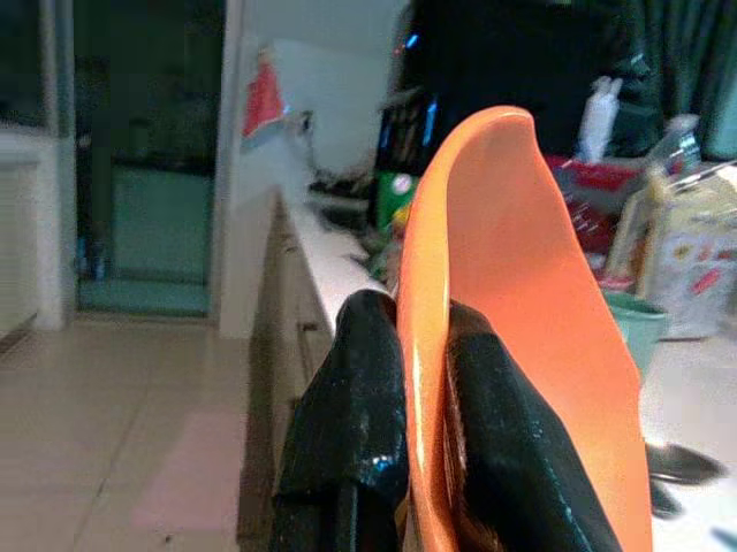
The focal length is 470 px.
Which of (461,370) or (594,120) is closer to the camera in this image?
(461,370)

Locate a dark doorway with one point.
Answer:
(144, 161)

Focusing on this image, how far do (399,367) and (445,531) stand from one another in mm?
22

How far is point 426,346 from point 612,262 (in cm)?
64.2

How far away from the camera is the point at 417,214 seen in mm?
88

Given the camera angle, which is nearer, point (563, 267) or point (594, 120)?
point (563, 267)

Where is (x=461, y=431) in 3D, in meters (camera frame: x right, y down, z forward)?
(0.011, 0.020, 0.061)

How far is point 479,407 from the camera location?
0.202ft

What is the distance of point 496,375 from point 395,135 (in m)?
0.866

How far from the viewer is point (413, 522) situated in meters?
0.062

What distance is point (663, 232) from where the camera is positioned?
568 mm

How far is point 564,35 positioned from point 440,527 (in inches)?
36.89

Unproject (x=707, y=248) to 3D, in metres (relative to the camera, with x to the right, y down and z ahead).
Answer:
(0.417, -0.034, 0.582)

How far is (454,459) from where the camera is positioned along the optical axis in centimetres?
6.2

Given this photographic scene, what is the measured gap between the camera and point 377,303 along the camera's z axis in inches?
3.07

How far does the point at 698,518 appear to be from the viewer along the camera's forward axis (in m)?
0.285

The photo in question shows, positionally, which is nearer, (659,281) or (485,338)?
(485,338)

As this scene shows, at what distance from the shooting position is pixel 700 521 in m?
0.283
